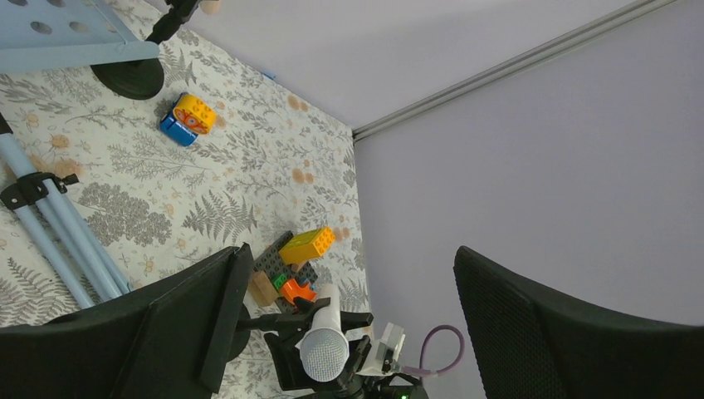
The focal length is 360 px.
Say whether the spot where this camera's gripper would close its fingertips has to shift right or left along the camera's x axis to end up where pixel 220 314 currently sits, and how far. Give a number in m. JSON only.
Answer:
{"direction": "left", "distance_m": 0.042}

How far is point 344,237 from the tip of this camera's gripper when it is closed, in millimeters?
790

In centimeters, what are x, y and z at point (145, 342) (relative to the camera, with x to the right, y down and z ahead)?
(-4.5, 3.0, 7.7)

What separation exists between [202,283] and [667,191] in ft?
2.902

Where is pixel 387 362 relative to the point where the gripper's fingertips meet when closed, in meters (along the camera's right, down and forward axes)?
(0.045, 0.181, 0.299)

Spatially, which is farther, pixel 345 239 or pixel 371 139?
pixel 371 139

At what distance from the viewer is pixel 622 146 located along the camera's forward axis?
2.458ft

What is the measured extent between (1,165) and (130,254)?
177mm

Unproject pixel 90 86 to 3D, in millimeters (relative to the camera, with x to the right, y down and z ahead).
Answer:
(-389, -172, 523)

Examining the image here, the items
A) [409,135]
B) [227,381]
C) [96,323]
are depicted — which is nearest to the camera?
[96,323]

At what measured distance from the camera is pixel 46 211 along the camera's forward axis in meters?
0.415

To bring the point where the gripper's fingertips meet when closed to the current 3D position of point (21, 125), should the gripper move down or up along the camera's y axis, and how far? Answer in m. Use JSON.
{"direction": "up", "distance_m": 0.117}

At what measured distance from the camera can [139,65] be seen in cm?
57.2

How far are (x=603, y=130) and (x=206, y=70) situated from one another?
2.795 ft

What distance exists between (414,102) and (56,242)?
0.883 meters

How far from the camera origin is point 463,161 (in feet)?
3.105

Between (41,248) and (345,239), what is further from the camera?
(345,239)

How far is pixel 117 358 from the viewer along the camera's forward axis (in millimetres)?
67

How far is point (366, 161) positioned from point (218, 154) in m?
0.543

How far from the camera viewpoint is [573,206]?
780 millimetres

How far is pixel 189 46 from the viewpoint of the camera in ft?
2.267

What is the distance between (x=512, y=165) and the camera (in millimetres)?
871

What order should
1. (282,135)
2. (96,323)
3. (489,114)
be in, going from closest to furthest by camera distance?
1. (96,323)
2. (282,135)
3. (489,114)

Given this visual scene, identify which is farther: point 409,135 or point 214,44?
point 409,135

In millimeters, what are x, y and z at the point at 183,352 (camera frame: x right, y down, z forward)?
(-45, 39, 93)

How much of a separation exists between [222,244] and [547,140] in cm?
75.3

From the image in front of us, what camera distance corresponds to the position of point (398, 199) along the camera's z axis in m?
1.041
